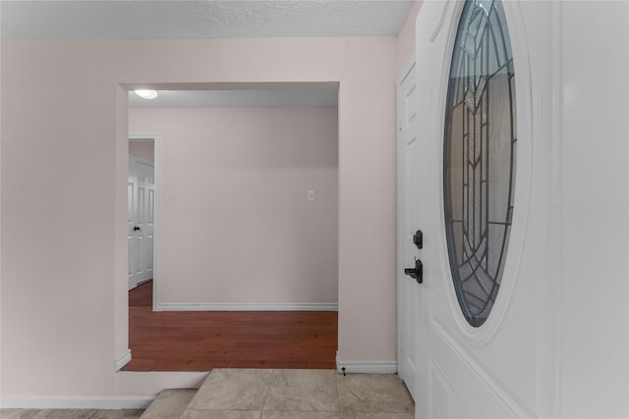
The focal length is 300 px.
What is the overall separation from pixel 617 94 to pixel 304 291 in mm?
3101

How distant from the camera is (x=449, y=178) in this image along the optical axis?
829 millimetres

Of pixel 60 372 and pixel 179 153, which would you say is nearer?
pixel 60 372

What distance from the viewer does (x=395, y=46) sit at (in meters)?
1.96

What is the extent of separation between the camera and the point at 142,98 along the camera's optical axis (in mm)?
3051

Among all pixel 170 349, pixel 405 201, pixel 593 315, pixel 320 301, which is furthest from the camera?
pixel 320 301

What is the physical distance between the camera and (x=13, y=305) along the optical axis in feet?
6.46

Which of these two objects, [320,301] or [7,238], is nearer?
[7,238]

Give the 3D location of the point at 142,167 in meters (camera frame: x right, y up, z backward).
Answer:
(-2.61, 0.64, -4.55)

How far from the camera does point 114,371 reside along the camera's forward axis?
77.2 inches

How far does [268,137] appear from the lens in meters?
3.27

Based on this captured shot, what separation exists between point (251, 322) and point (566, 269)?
2.85 metres

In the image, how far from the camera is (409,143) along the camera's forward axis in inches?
68.6

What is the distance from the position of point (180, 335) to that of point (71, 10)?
2393 mm

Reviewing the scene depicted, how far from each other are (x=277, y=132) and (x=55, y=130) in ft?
6.13

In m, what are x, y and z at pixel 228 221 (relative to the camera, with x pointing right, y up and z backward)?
(-0.95, -0.13, -3.28)

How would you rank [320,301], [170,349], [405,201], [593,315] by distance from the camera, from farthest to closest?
[320,301]
[170,349]
[405,201]
[593,315]

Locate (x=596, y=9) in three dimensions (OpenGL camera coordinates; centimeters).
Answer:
(34, 24, -36)

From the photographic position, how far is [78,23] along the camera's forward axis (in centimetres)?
180

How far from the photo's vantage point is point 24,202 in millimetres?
1970

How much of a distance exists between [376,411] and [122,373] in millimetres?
1643

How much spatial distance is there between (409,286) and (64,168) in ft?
7.62

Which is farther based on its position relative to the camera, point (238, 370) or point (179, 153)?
point (179, 153)
